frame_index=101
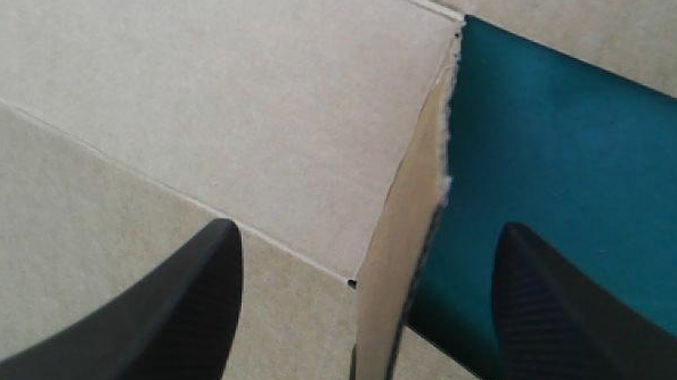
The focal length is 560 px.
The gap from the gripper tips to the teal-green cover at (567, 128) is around 7.6 centimetres.
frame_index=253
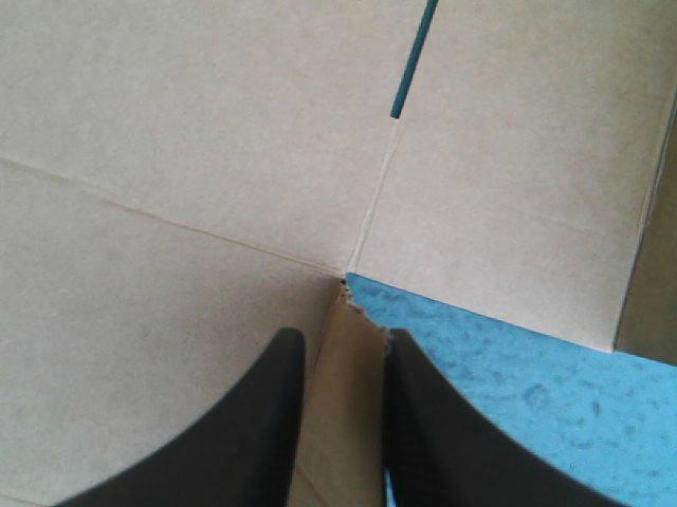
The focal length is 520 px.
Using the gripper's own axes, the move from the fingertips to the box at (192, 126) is 5.2 centimetres left, 4.2 centimetres up and 8.0 centimetres forward.
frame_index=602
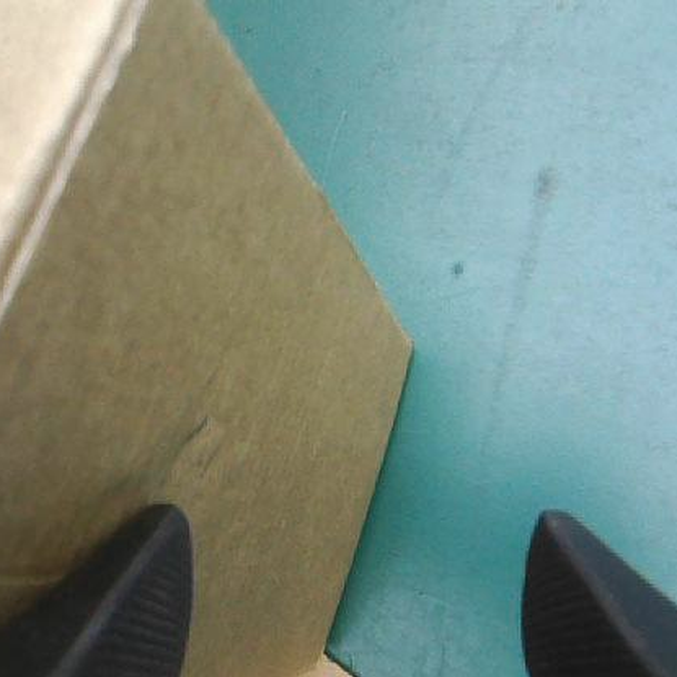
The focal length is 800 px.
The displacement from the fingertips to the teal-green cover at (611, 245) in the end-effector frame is 7.9 centimetres right, 1.7 centimetres up and 14.2 centimetres forward.
